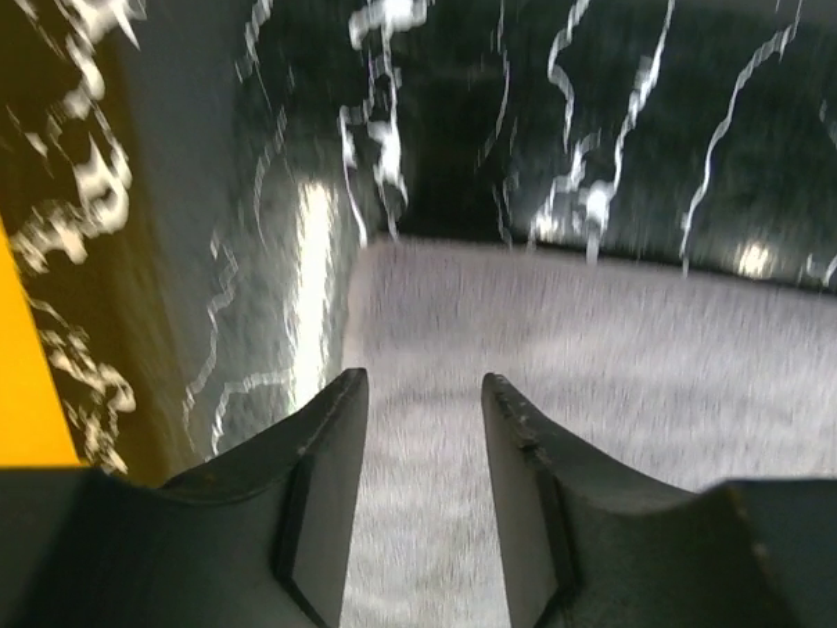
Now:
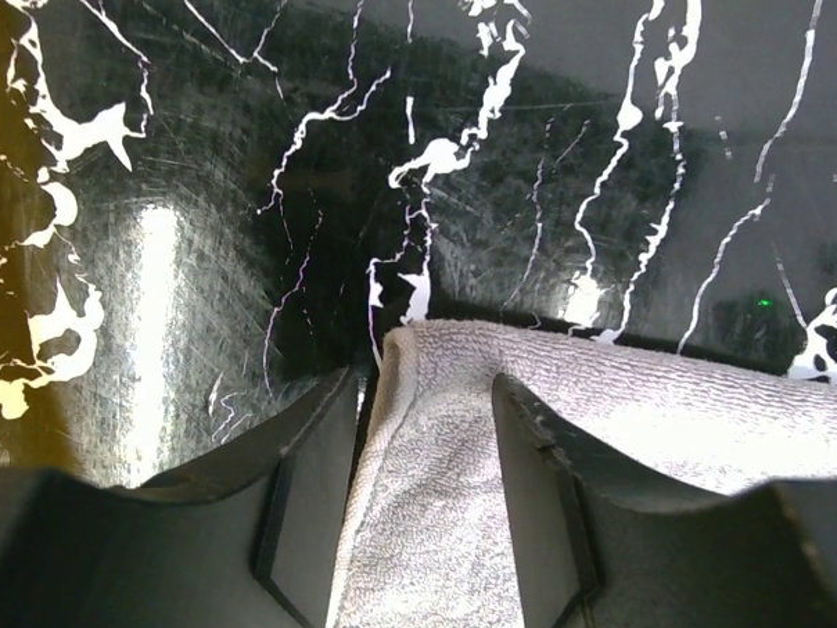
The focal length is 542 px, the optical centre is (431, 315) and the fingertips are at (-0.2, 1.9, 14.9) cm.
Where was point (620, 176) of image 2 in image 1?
[595, 13]
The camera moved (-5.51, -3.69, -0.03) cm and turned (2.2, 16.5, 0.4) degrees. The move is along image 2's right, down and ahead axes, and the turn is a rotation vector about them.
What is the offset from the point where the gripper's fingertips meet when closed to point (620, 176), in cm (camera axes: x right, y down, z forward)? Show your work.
In image 1: (595, 13)
Lens distortion: small
Without the rotation = (595, 13) rotated by (-2.2, -16.5, -0.4) degrees = (431, 51)
Disparity in x = 431 − 620 = -189 px
Pixels from centre = 431 − 431 = 0 px
Depth = (focal length × move right − pixels from centre × move ahead) ÷ disparity = (542 × (-5.51) − 0 × (-0.03)) ÷ (-189) = (-2986.42 − 0) ÷ (-189) = -2986.42 ÷ (-189) = 15.8 cm
Right of the camera = (x − centre x) × depth ÷ focal length = (620 − 431) × 15.8 ÷ 542 = 5.5 cm
Down from the camera = (y − centre y) × depth ÷ focal length = (176 − 315) × 15.8 ÷ 542 = -4.1 cm
Offset = (right, down, depth) − fingertips = (5.5, -4.1, 15.8) − (-0.2, 1.9, 14.9) = (5.7, -6.0, 0.9) cm
Would closing now pinch that exact spot? no
